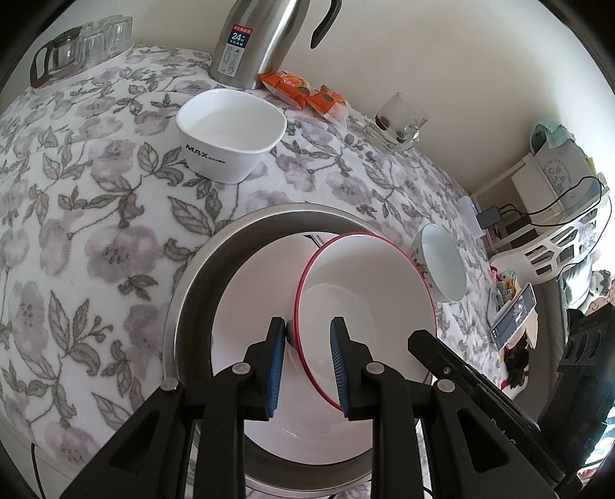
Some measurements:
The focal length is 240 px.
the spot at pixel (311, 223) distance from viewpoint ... 18.6 centimetres
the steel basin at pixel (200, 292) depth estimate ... 13.0 centimetres
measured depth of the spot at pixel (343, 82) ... 41.7 centimetres
